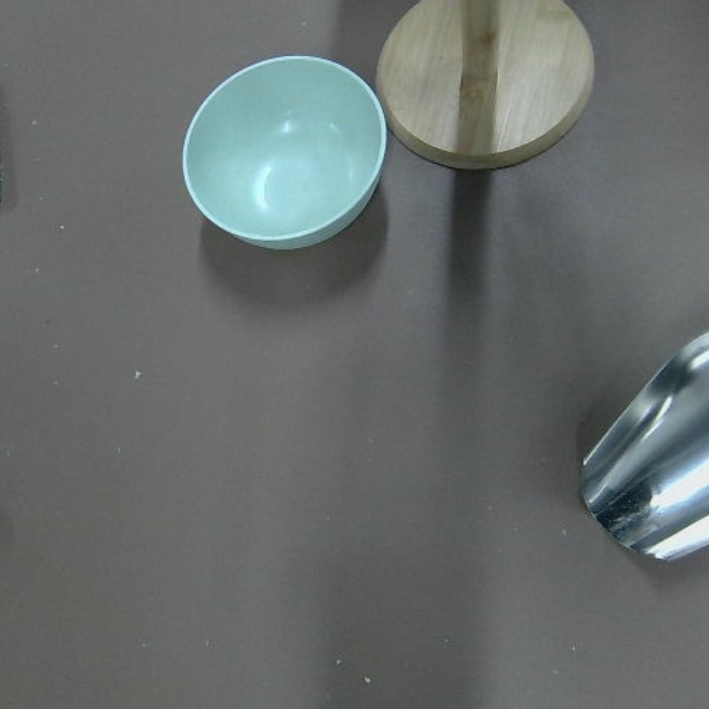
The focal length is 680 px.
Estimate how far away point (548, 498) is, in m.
0.408
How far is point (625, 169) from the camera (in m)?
0.454
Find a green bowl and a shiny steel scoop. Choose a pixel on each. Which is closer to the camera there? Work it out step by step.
Green bowl: at (287, 139), depth ~ 48.9 cm
Shiny steel scoop: at (705, 457), depth ~ 37.8 cm
Comparison: 37.8 < 48.9
Closer: shiny steel scoop
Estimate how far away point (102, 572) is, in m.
0.444
